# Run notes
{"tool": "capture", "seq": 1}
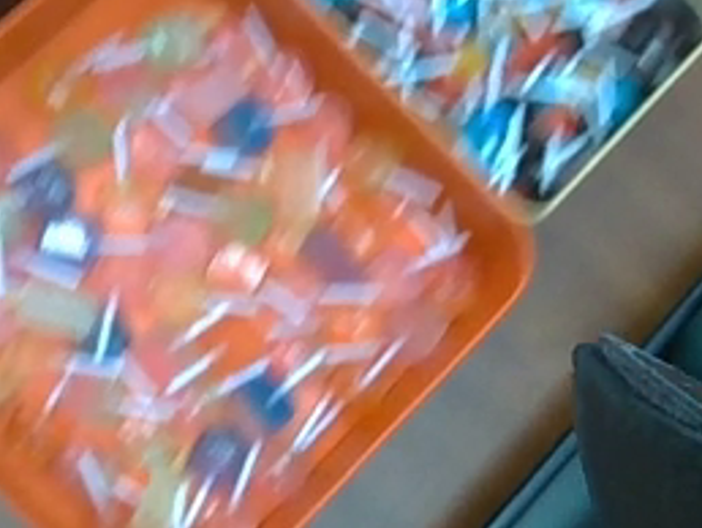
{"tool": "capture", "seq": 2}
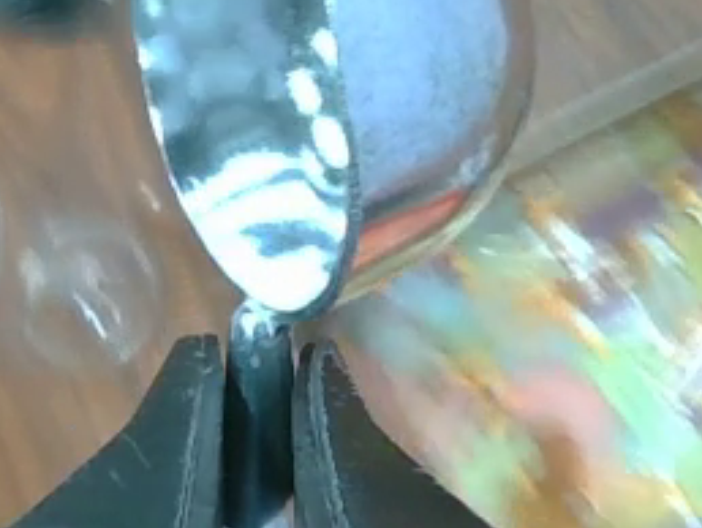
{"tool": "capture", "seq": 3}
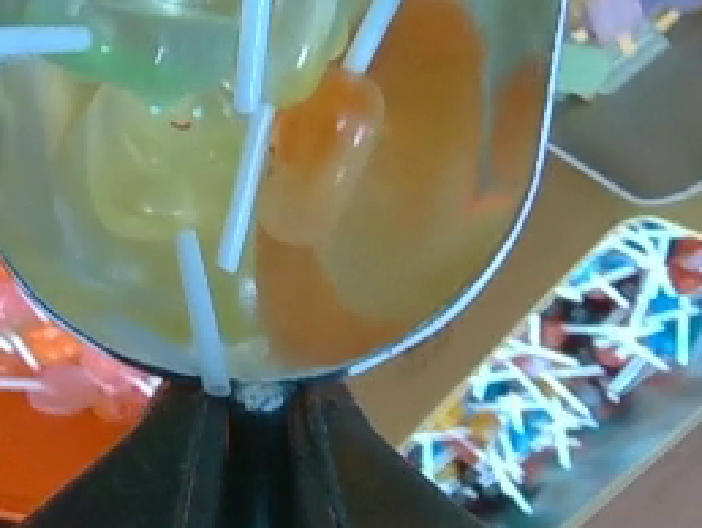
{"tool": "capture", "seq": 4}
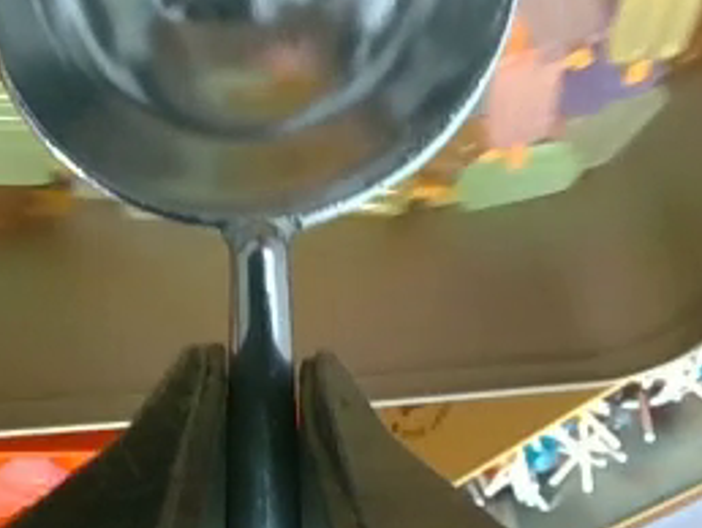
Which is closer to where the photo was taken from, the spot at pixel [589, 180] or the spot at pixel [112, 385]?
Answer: The spot at pixel [112, 385] sits closer.
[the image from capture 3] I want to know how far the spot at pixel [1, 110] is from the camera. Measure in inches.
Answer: Roughly 3.9 inches.
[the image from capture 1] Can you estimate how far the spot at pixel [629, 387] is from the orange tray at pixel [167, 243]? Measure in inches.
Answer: About 11.0 inches.
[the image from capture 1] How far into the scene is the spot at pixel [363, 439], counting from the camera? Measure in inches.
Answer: Maybe 14.9 inches.
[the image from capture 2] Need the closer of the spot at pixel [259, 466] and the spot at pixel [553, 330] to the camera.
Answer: The spot at pixel [259, 466] is the nearer one.
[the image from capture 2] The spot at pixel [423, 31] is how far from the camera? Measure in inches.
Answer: Roughly 4.3 inches from the viewpoint.
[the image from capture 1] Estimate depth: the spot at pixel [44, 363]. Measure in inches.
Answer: Maybe 14.7 inches.
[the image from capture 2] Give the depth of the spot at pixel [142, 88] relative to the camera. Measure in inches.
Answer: Maybe 16.6 inches.
